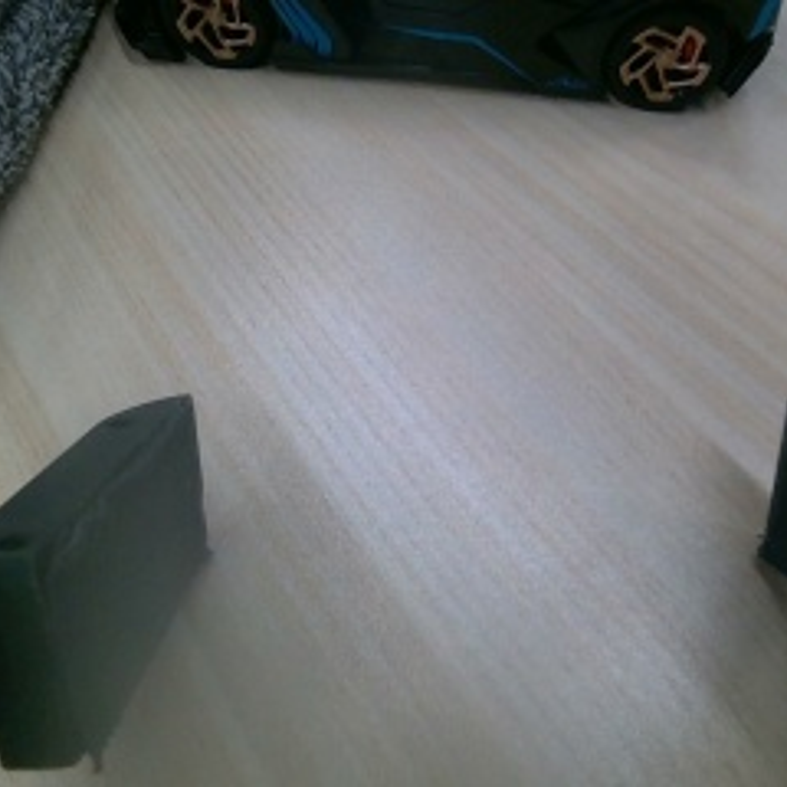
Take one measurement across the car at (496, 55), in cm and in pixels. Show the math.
Actual size ≈ 12.8 cm
Opposite edges: (145, 55), (765, 55)
Size in the image = 765 − 145 = 620 px
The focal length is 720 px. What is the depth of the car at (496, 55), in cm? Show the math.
Distance = focal length × actual size / size in the image = 720 × 12.8 / 620 = 14.9 cm
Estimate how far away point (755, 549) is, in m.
0.102
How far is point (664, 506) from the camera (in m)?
0.105
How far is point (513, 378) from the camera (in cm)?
11.6
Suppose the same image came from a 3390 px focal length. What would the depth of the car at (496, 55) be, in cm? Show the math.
Distance = focal length × actual size / size in the image = 3390 × 12.8 / 620 = 70.0 cm
